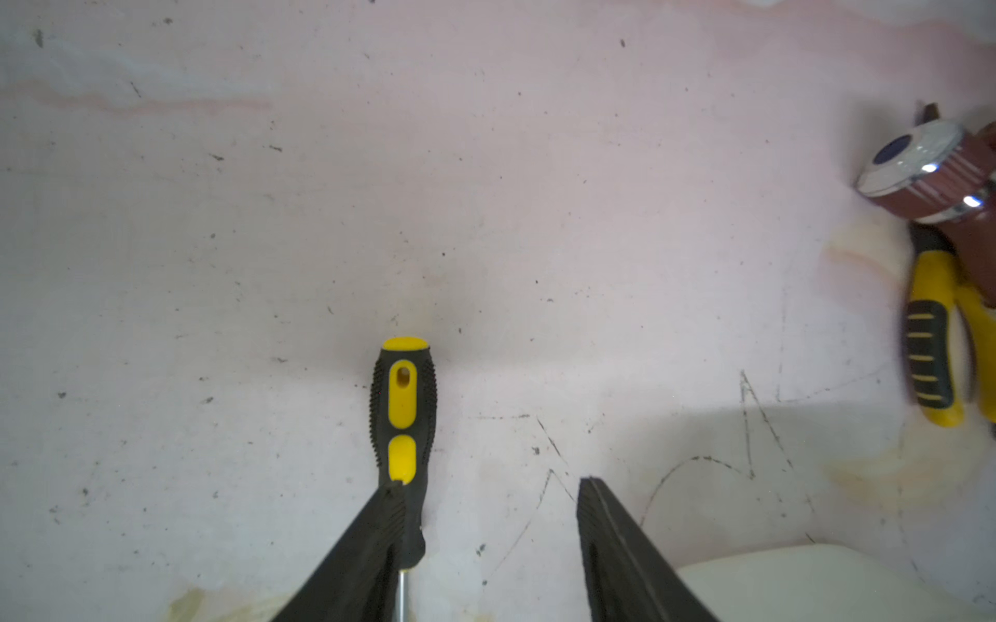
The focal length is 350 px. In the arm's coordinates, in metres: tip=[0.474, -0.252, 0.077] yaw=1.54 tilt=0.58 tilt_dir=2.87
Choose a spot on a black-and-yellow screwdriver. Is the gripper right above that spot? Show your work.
Black-and-yellow screwdriver: pixel (403, 397)
Going straight down, the gripper lands at: (471, 440)
Offset right in the image ~ -0.027 m
Offset up in the image ~ 0.022 m
Image right, in the arm's axes = (cos(yaw), sin(yaw)) = (cos(1.54), sin(1.54)) = (0.031, 1.000)
Image up, in the arm's axes = (-sin(yaw), cos(yaw)) = (-1.000, 0.031)
Move = offset right * image right + offset up * image up = -0.027 * (0.031, 1.000) + 0.022 * (-1.000, 0.031) = (-0.023, -0.026) m
Goal = tip + move = (0.474, -0.252) + (-0.023, -0.026) = (0.451, -0.278) m
Distance to move = sqrt((-0.023)**2 + (-0.026)**2) = 0.035 m
Lined up (within 0.02 m)? 0.035 >= 0.02, so no
